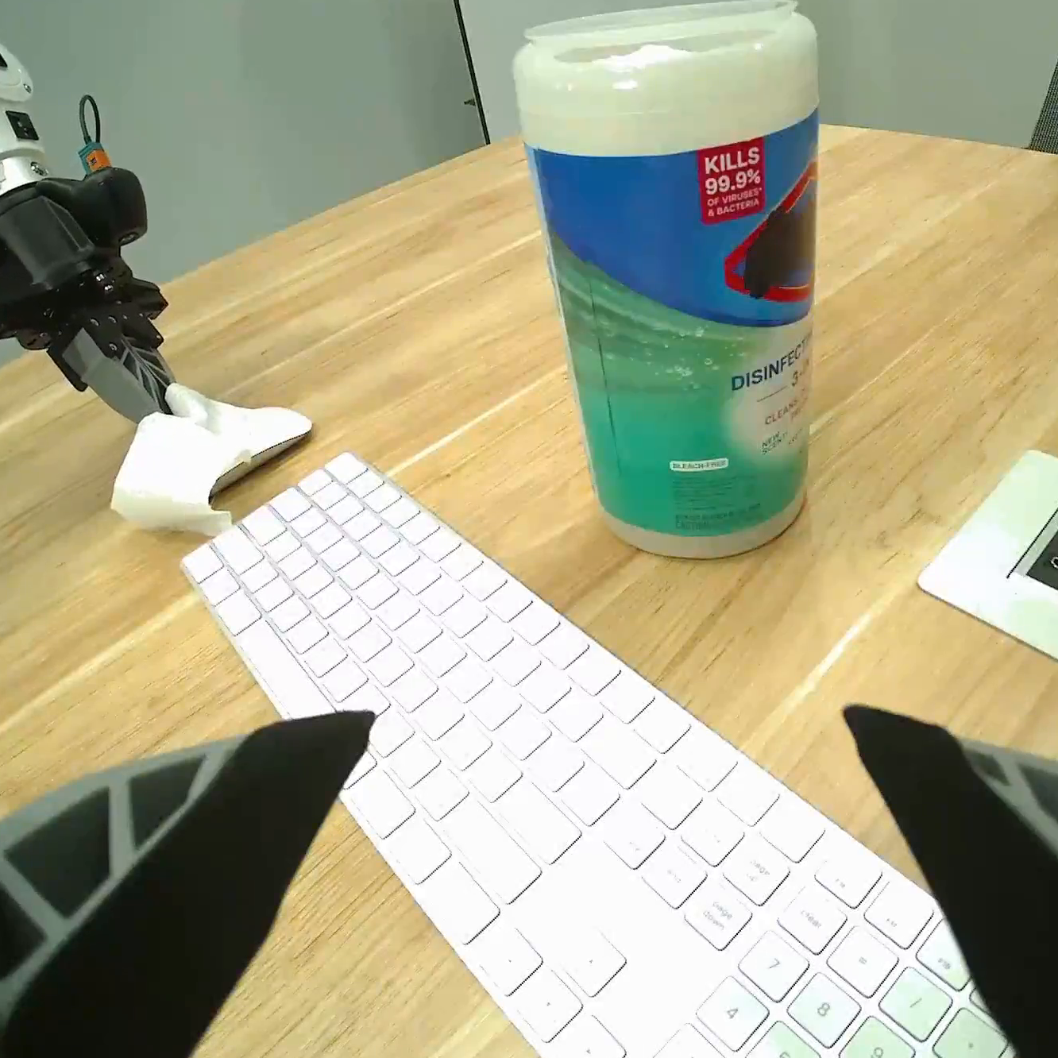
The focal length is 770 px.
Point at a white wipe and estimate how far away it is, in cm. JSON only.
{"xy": [190, 452], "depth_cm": 43.2}
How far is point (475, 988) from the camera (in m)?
0.232
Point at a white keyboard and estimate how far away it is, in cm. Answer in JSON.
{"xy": [733, 982], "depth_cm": 21.8}
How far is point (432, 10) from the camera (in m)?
1.918
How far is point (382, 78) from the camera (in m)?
1.920
